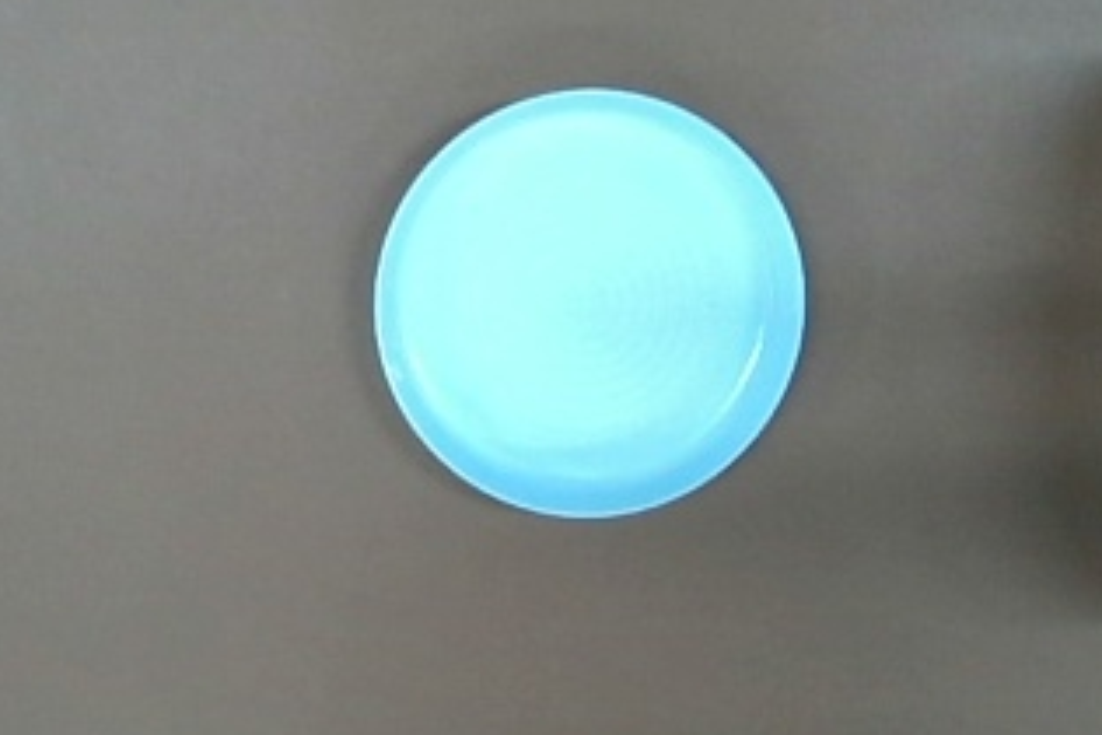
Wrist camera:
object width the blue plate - 19 cm
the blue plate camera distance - 60 cm
